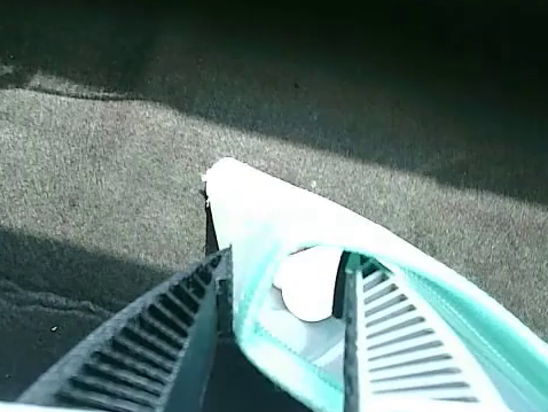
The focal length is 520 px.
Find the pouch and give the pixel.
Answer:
(259, 217)

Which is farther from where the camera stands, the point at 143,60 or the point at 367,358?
the point at 143,60

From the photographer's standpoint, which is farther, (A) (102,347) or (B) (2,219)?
(B) (2,219)

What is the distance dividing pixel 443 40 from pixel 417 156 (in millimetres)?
86

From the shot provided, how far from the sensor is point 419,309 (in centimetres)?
10.5

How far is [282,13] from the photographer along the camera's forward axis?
1.164 ft

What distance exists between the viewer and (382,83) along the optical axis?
1.139 ft

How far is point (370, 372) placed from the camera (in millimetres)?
89

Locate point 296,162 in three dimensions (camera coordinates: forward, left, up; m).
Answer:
(0.334, -0.014, 0.028)

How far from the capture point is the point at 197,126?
336mm

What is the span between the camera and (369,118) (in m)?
0.342

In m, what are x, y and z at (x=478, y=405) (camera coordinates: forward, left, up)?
(0.079, -0.031, -0.030)

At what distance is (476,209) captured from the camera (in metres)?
0.332

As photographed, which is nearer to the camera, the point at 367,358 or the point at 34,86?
the point at 367,358

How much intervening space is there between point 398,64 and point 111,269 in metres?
0.229

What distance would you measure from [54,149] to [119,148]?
4.1cm

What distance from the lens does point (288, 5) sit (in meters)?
0.356
